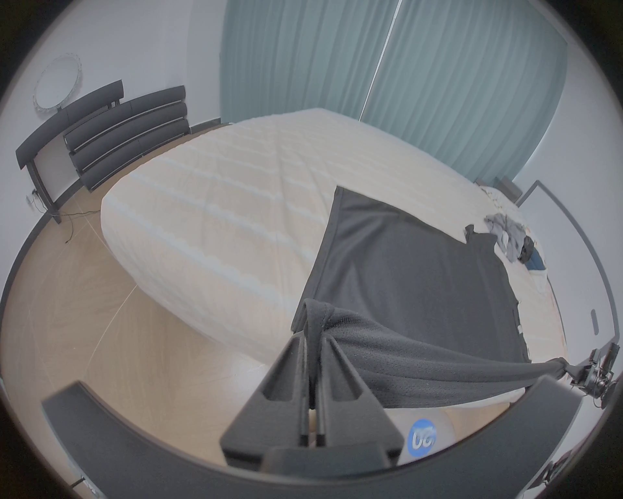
**Depth estimate for the spot at pixel (445, 358), please. (Unit: centimeters) A rough figure will do. Say it as you would aloud.**
Fifteen centimetres

**Depth estimate for the spot at pixel (240, 125), please. (Unit: centimeters) A rough figure will do. Say it as you would aloud.**
Fifty centimetres

**Depth estimate for the spot at pixel (400, 165), please. (Unit: centimeters) A rough figure will do. Say it as you would aloud.**
Fifty-eight centimetres

**Depth estimate for the spot at pixel (228, 210), please. (Unit: centimeters) A rough figure will do. Say it as you would aloud.**
Twenty-five centimetres

**Depth estimate for the spot at pixel (331, 121), please. (Unit: centimeters) A rough figure will do. Say it as you would aloud.**
Eighty centimetres

**Depth estimate for the spot at pixel (212, 196), please. (Unit: centimeters) A rough figure will do. Say it as you would aloud.**
Twenty-six centimetres

**How far away does the spot at pixel (443, 224) sit from the point where this was shot (centimeters)? A rough figure will do. Say it as you would aloud.**
Thirty-eight centimetres

**From the spot at pixel (400, 165), how far is the spot at pixel (212, 196) (centimeters)? A rough figure will do. Say it as you would aloud.**
Sixty-six centimetres

